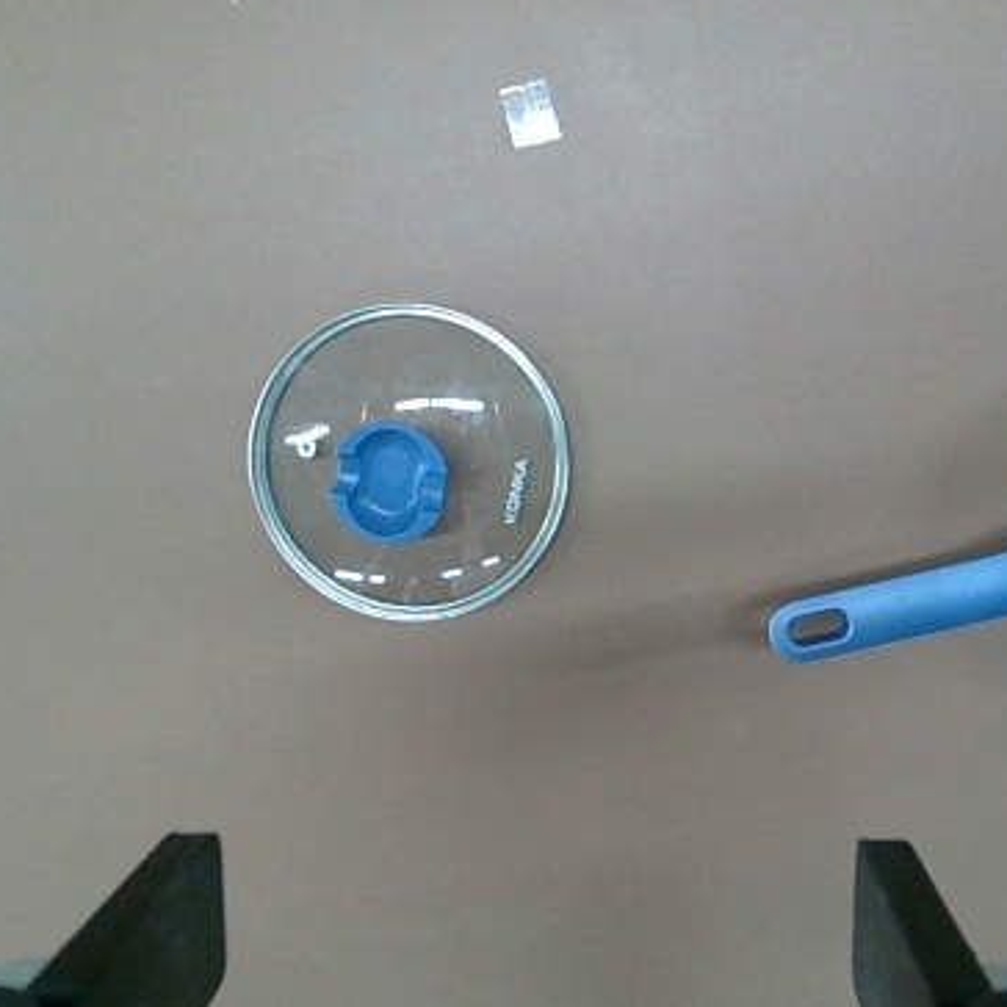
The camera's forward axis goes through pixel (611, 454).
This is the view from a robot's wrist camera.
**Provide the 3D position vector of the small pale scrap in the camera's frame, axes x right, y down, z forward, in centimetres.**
(-4.1, -17.1, 55.1)

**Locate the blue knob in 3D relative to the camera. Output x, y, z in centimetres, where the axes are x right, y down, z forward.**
(-10.9, 1.4, 53.1)

